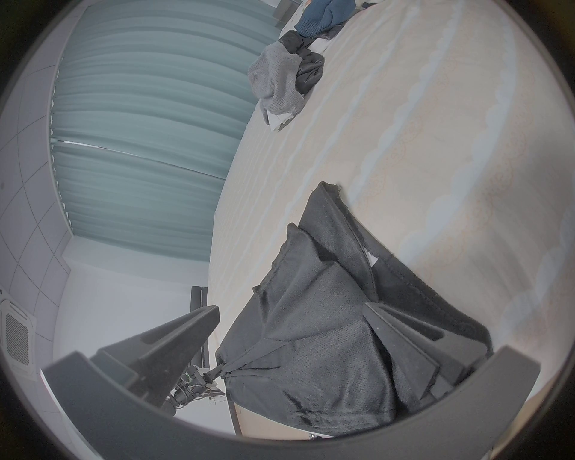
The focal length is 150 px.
Looking at this photo, what's the depth of point (350, 124)? 0.152 meters.
Looking at this photo, what's the depth of point (206, 187)? 1.538 meters.
Looking at this photo, what's the depth of point (382, 120)? 0.116 meters.
Looking at this photo, what's the depth of point (394, 252)? 0.099 meters.
